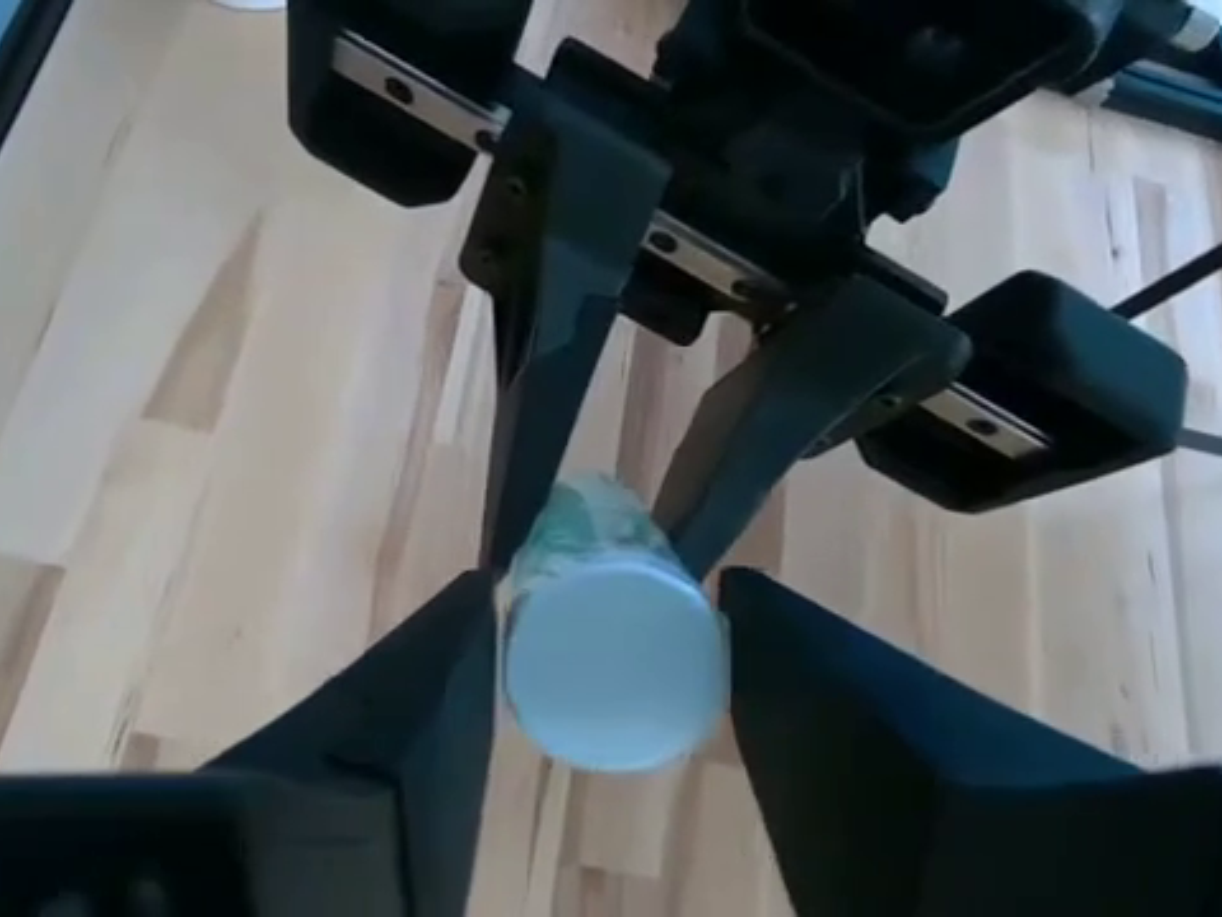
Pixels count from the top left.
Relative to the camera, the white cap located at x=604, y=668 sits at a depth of 9.6 cm.
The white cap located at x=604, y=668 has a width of 2.6 cm.
